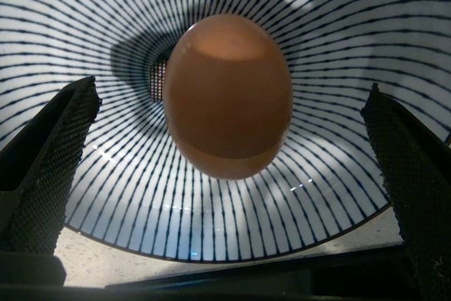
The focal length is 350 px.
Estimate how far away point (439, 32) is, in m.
0.109
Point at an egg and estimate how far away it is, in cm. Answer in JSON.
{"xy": [227, 96], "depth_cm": 10.3}
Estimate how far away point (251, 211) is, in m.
0.172
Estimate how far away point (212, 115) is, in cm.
10.6
